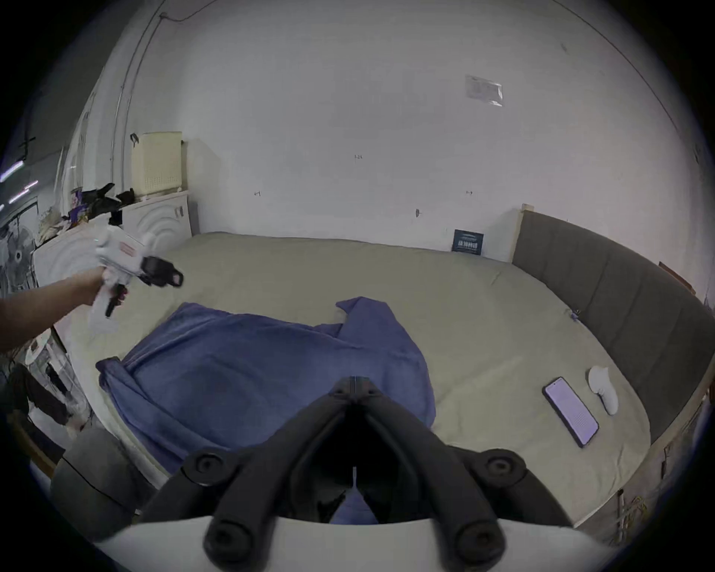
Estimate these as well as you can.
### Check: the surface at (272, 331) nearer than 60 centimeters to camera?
yes

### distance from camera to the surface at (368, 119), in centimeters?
That's 88.0 centimeters.

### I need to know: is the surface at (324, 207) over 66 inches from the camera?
no

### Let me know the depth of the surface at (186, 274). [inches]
25.3 inches from the camera.

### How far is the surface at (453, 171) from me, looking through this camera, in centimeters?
Approximately 92.6 centimeters.

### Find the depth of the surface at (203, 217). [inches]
Depth: 51.5 inches.

